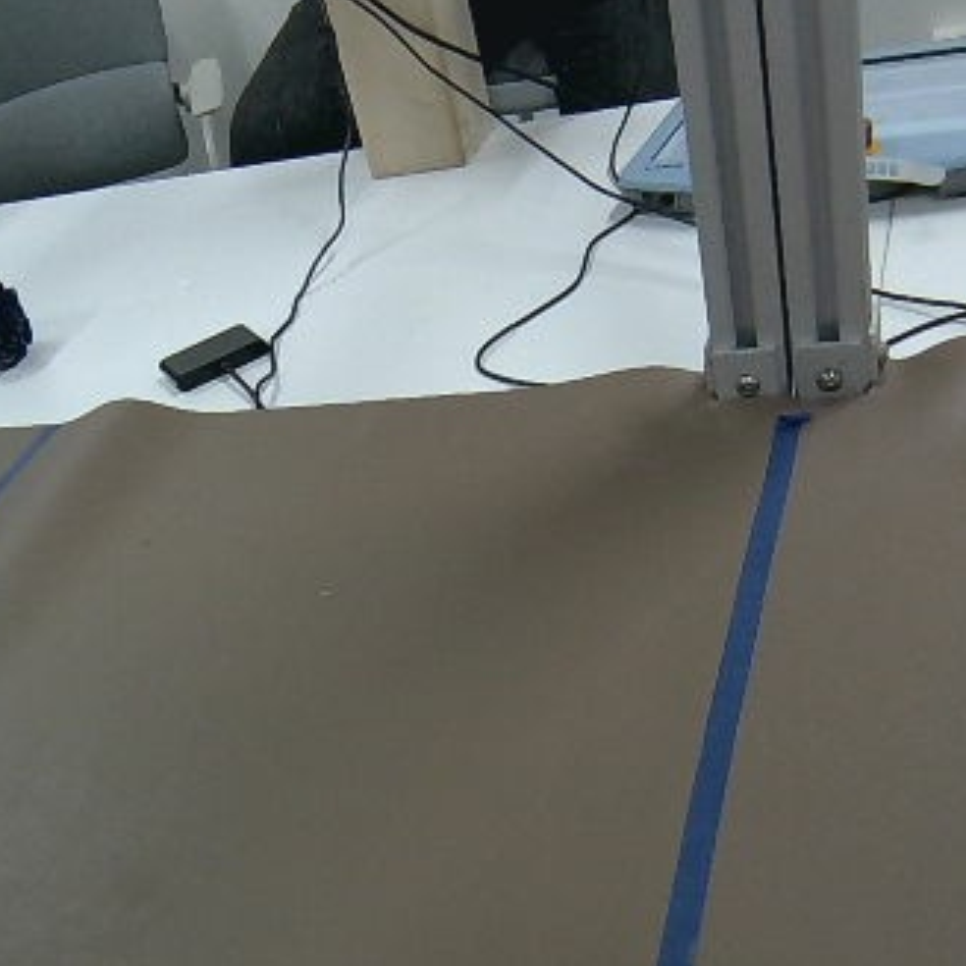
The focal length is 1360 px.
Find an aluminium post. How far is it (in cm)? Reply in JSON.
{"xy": [776, 172], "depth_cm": 50.9}
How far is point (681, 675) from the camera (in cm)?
45.9
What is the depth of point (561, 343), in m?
0.904
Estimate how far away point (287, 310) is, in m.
1.068
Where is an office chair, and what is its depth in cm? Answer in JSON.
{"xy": [48, 66], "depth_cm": 242.9}
